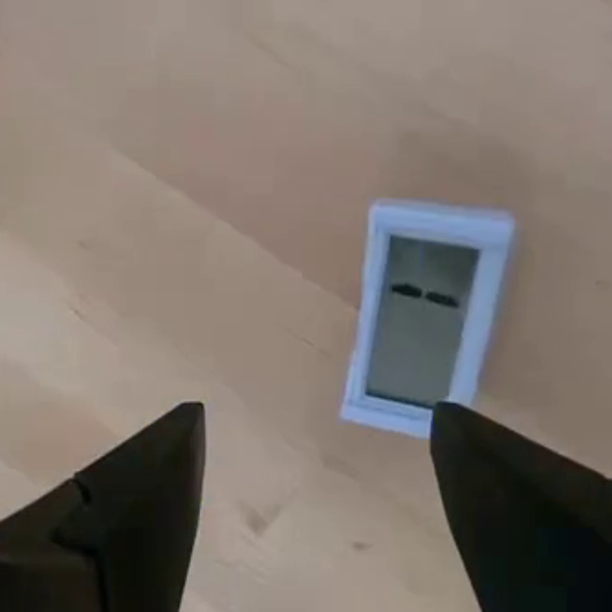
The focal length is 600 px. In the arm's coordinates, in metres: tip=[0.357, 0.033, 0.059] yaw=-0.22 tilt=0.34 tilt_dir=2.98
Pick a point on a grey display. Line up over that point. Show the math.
Grey display: pixel (431, 316)
Where the gripper would land: (383, 317)
Gap right in the picture ~ 0.013 m
Gap up in the picture ~ 0.002 m
Picture right, in the arm's axes = (cos(yaw), sin(yaw)) = (cos(-0.22), sin(-0.22)) = (0.976, -0.218)
Picture up, in the arm's axes = (-sin(yaw), cos(yaw)) = (0.218, 0.976)
Move = gap right * picture right + gap up * picture up = 0.013 * (0.976, -0.218) + 0.002 * (0.218, 0.976) = (0.013, -0.001) m
New position = tip + move = (0.357, 0.033) + (0.013, -0.001) = (0.370, 0.032) m
Length of the move = sqrt(0.013**2 + (-0.001)**2) = 0.013 m
Lined up before moving (within 0.02 m)? 0.013 < 0.02, so yes
